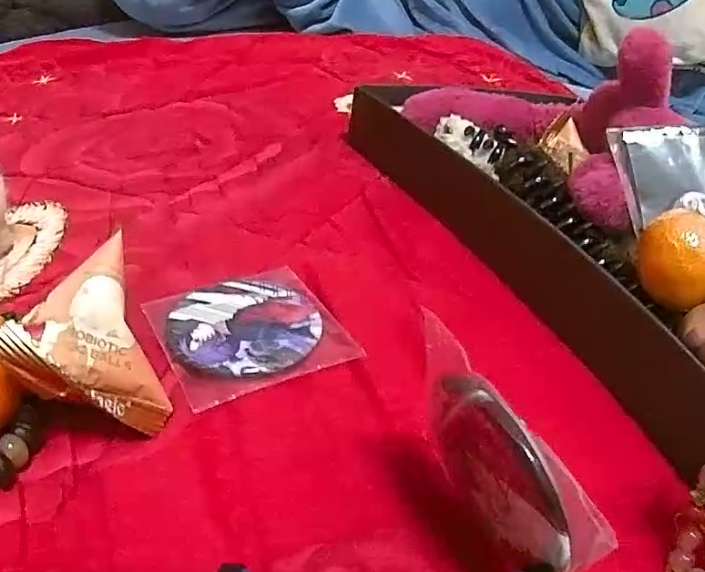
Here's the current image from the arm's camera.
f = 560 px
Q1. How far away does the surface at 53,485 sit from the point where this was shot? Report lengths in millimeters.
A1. ~134 millimeters

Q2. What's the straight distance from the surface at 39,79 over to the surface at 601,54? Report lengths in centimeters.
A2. ~77.3 centimeters

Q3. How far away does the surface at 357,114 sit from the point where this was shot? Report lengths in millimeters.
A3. ~342 millimeters

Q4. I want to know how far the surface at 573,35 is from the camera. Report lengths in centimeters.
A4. ~79.3 centimeters

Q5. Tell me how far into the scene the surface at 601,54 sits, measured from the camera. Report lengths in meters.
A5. ~0.784 meters

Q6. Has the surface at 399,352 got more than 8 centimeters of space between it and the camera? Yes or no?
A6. yes

